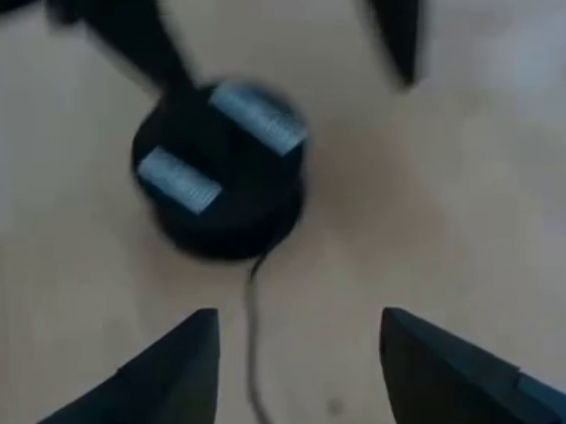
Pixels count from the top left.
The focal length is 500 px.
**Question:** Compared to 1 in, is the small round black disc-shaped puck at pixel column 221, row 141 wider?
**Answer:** Yes.

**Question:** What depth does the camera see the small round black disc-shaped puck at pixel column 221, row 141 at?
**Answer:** 17.6 cm.

